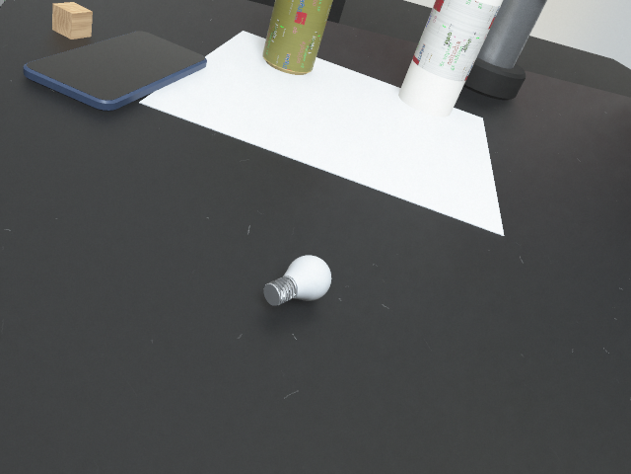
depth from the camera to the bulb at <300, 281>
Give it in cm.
I'd say 26.5 cm.

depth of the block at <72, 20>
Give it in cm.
I'd say 44.9 cm.

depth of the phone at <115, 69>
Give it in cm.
I'd say 41.5 cm.

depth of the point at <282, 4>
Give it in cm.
I'd say 50.9 cm.

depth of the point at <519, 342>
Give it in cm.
I'd say 30.6 cm.

